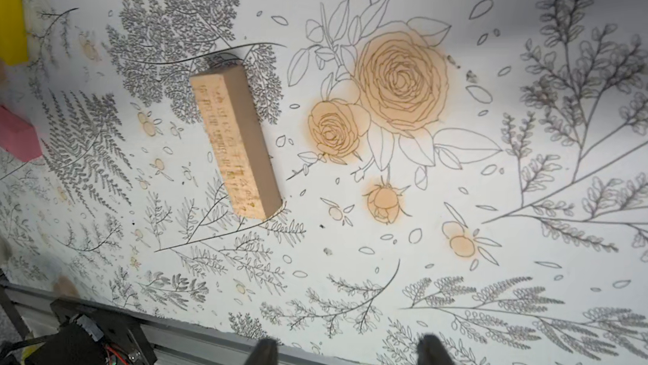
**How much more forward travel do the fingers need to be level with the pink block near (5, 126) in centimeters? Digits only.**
24

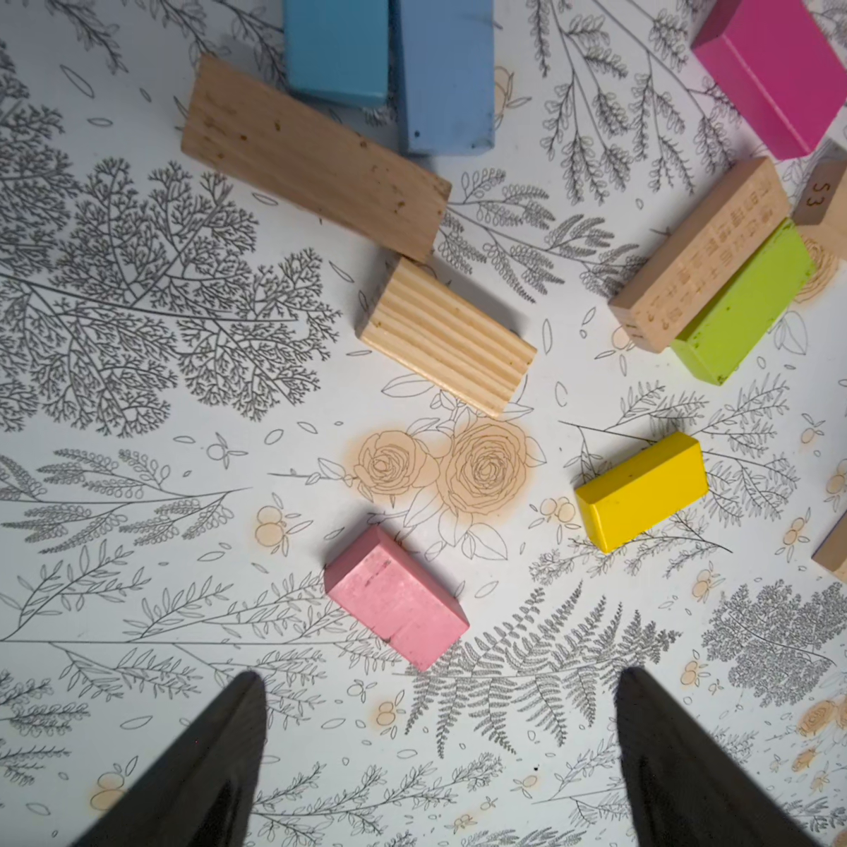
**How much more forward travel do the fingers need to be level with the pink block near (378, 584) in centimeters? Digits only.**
8

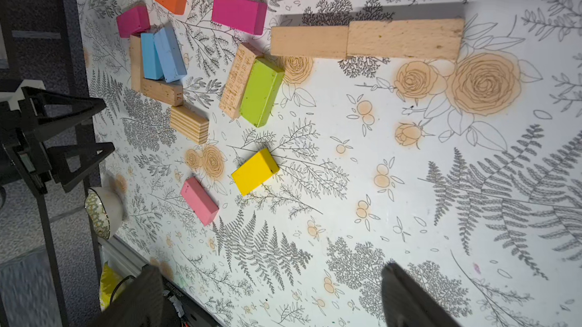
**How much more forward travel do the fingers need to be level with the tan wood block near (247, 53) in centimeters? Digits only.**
21

